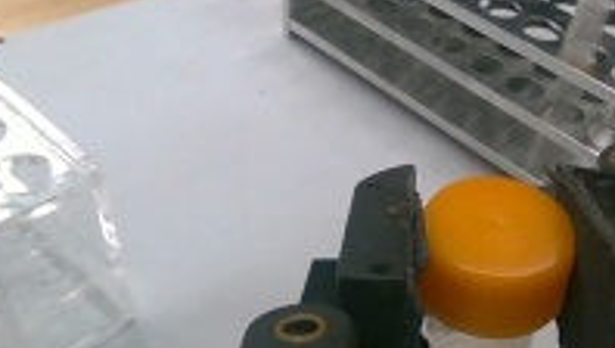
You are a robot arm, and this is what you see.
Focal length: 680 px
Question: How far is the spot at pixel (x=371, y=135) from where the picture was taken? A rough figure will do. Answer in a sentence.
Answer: Measured from the camera, the spot at pixel (x=371, y=135) is 34 centimetres away.

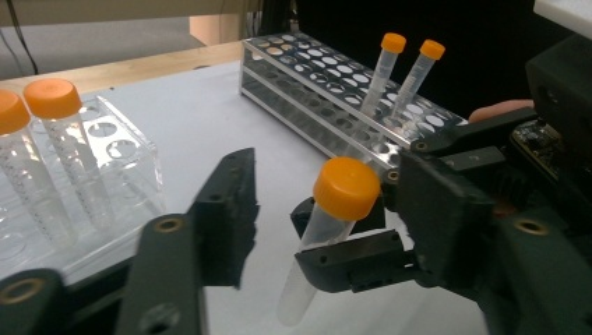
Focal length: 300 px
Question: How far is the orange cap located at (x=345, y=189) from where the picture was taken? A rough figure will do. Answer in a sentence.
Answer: Measured from the camera, the orange cap located at (x=345, y=189) is 10 centimetres away.

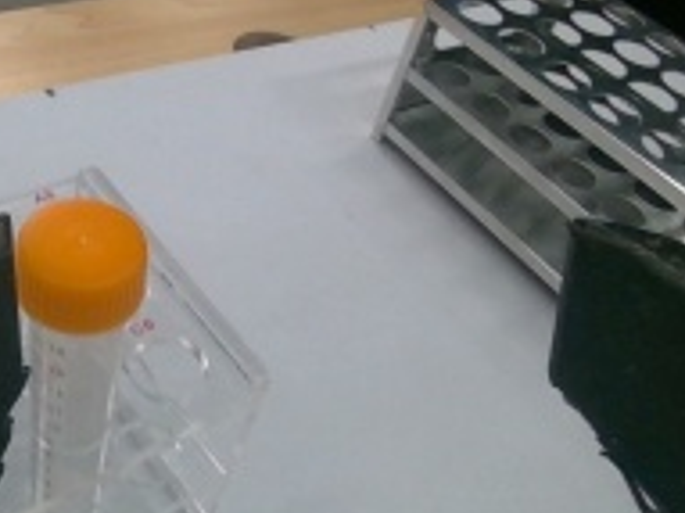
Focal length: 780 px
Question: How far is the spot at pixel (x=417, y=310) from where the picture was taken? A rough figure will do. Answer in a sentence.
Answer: Measured from the camera, the spot at pixel (x=417, y=310) is 31 centimetres away.

